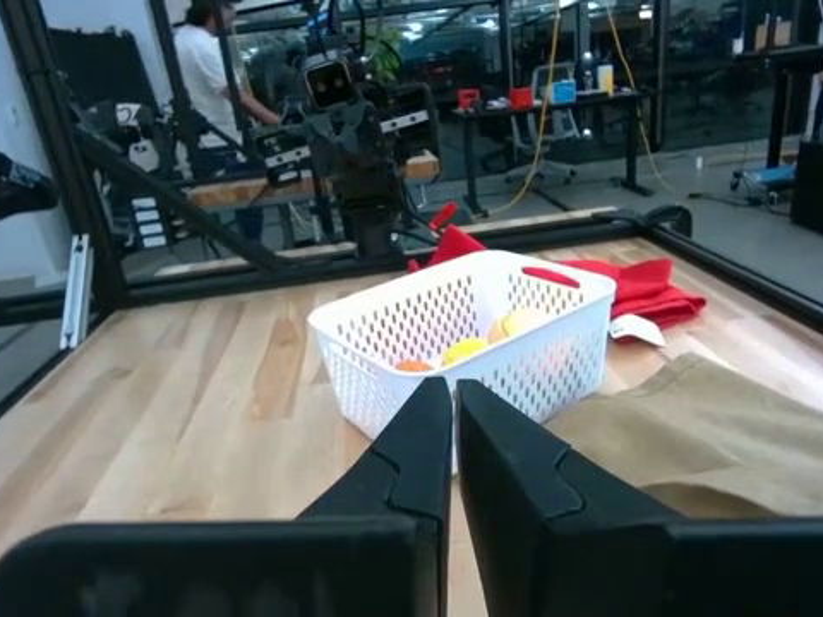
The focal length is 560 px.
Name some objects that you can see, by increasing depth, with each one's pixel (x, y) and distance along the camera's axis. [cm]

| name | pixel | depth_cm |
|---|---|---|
| white plastic basket | [362, 335] | 44.9 |
| red cloth | [645, 290] | 55.8 |
| black desk | [630, 100] | 351.5 |
| office chair | [559, 124] | 390.0 |

